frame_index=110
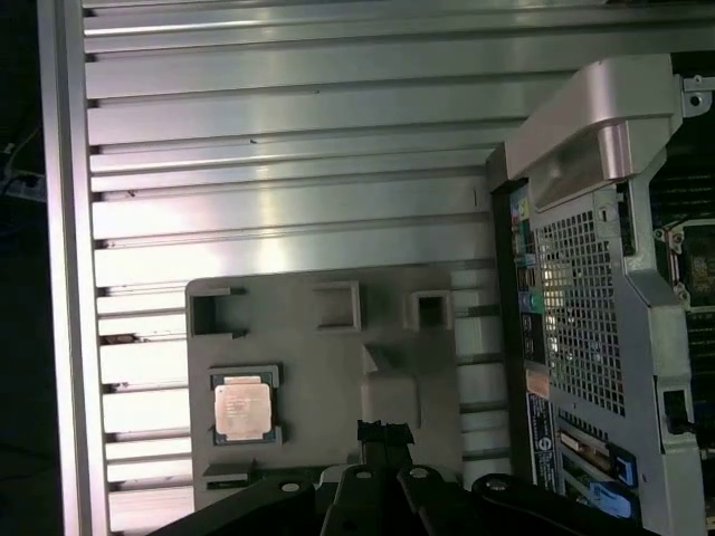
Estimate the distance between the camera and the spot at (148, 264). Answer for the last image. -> about 36.4cm
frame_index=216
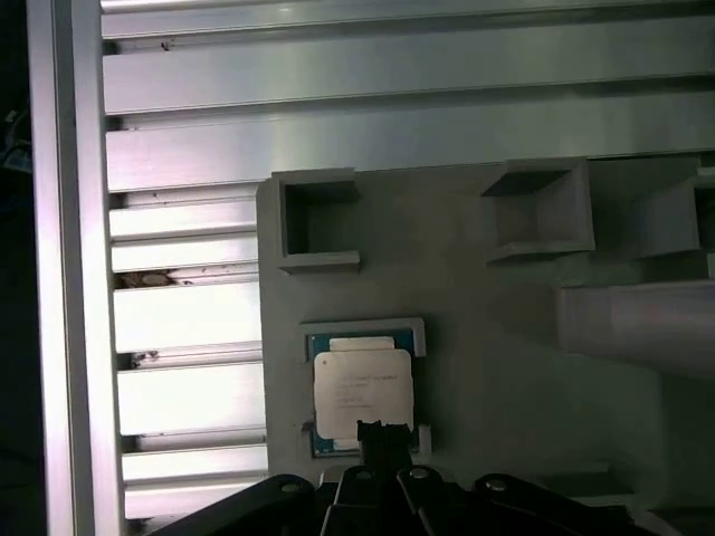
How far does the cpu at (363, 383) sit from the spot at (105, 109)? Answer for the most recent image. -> about 18.7cm
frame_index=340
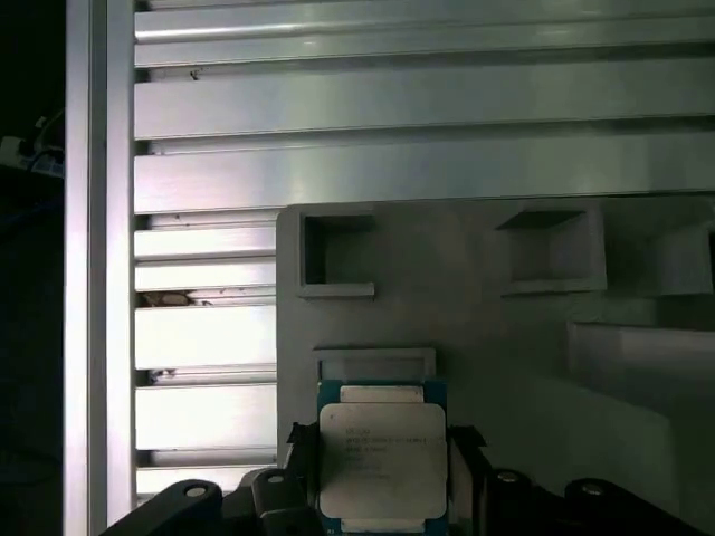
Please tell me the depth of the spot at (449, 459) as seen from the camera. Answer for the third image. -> about 14.4cm
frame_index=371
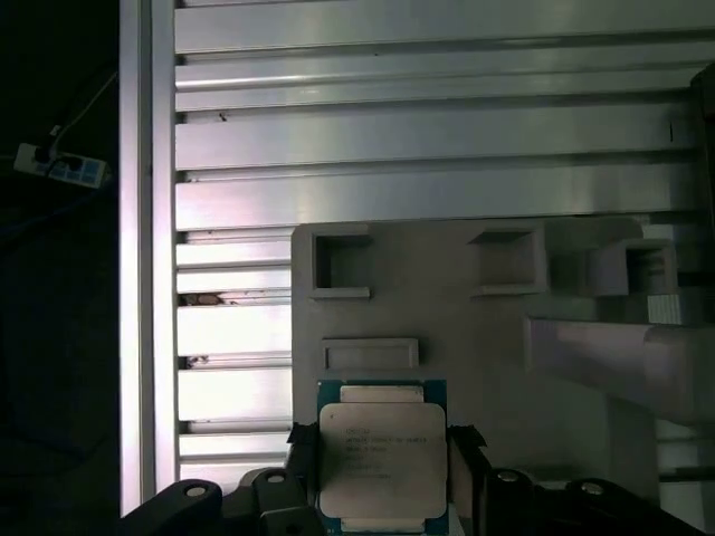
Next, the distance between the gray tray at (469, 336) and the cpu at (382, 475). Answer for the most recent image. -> about 14.1cm
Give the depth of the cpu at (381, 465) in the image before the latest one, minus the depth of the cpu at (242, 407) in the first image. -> -19.9cm
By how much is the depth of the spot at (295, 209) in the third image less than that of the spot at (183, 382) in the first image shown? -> 18.0cm
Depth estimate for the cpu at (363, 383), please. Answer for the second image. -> about 19.4cm
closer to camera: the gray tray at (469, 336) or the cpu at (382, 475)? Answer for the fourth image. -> the cpu
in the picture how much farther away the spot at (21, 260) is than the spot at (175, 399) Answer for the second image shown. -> about 79.7cm
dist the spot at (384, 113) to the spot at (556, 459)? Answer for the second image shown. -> about 18.8cm
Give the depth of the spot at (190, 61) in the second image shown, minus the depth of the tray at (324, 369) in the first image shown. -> -13.5cm
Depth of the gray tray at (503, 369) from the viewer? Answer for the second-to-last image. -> about 21.2cm
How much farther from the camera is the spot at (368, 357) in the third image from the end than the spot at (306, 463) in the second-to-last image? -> 6.9cm
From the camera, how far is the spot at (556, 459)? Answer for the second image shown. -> about 20.8cm
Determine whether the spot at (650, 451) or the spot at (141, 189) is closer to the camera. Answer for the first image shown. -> the spot at (650, 451)
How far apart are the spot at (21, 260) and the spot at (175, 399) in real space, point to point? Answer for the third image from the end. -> about 105.7cm
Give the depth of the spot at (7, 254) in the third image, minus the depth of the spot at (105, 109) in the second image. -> 83.3cm
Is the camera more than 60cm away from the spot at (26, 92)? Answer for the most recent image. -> yes
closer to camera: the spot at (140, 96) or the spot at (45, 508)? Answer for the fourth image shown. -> the spot at (140, 96)
